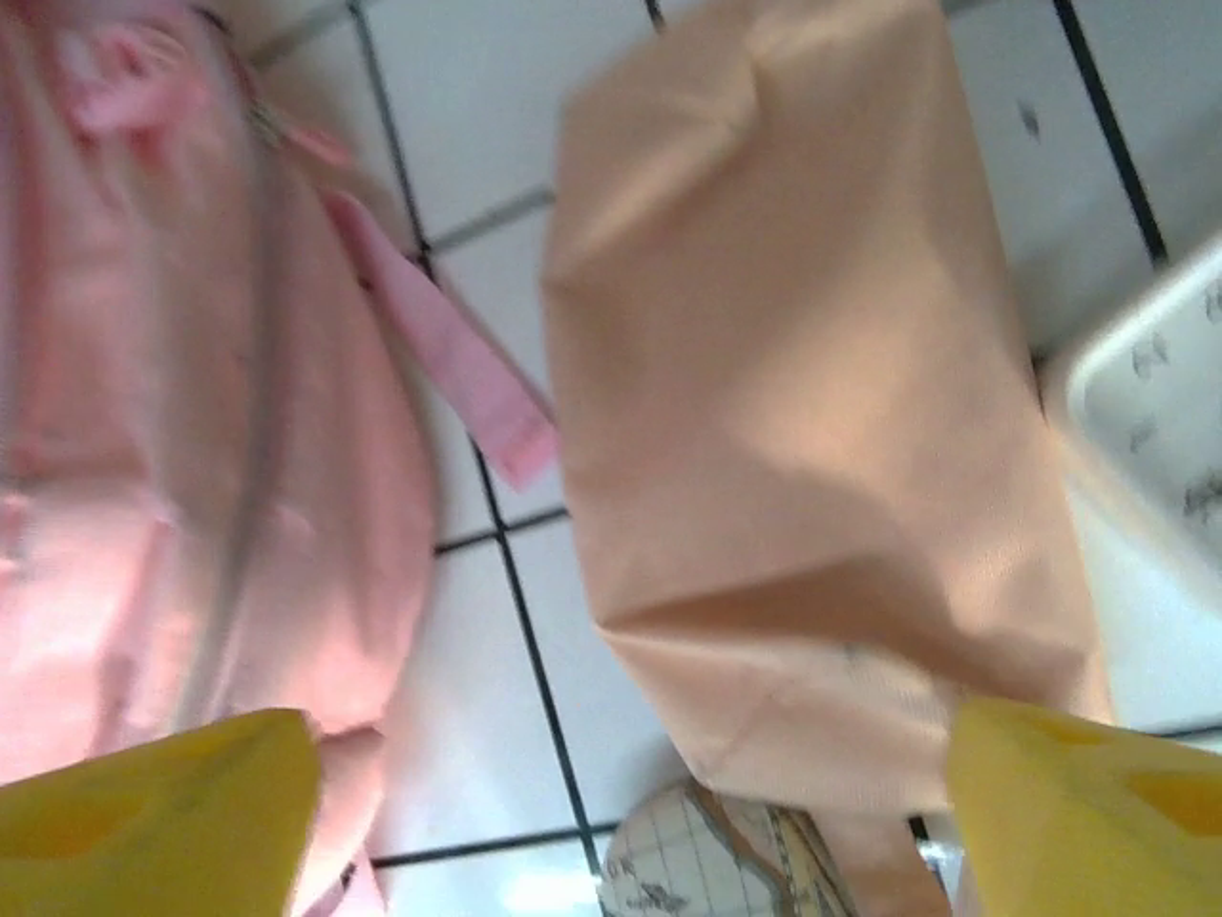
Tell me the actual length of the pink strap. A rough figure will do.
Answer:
12 centimetres
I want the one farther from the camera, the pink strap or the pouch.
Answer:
the pink strap
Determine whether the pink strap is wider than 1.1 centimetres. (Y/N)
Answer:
Y
